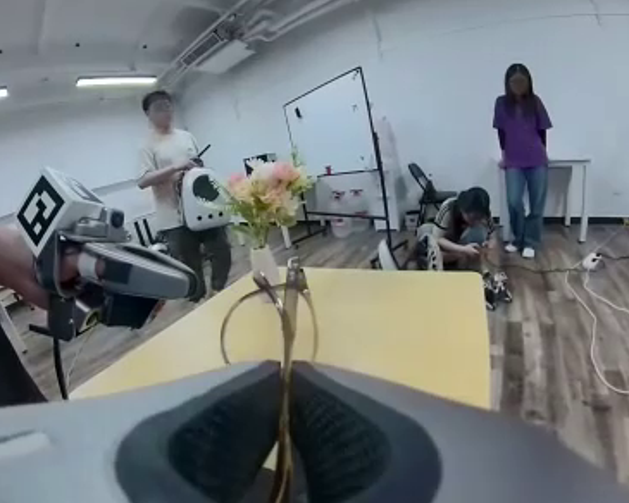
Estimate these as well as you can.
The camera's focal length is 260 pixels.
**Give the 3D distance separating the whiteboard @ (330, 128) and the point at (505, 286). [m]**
~2.057 m

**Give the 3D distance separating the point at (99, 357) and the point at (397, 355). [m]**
~2.332 m

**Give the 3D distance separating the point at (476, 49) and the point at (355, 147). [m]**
~1.839 m

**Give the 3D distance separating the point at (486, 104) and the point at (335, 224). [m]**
~2.296 m

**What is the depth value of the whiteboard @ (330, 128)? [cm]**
~245.7 cm

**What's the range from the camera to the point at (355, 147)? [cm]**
~231.1 cm

